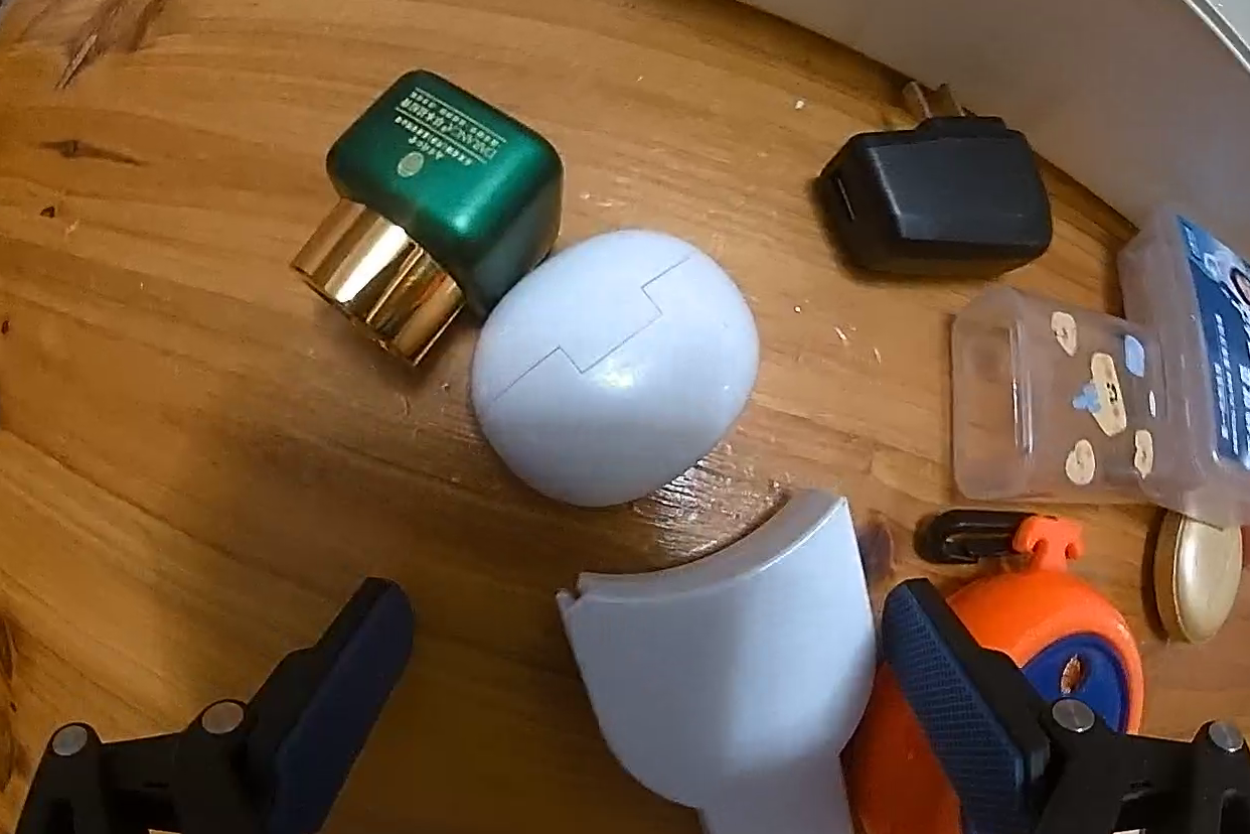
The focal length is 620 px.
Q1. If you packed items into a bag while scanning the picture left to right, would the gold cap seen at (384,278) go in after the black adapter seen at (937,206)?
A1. no

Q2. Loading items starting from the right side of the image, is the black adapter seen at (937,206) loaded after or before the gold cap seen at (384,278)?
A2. before

